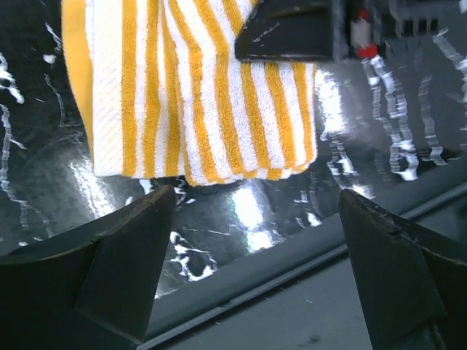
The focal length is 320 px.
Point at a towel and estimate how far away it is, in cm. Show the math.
Location: (170, 106)
Endpoints: (68, 73), (313, 70)
Span in the image = √((313 − 68)² + (73 − 70)²) = 245 px
Real span ≈ 16.1 cm
Distance = focal length × real span ÷ span in the image = 320 × 16.1 ÷ 245 = 21.0 cm
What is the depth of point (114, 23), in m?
0.203
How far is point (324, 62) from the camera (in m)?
0.147
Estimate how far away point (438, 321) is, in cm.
7.0
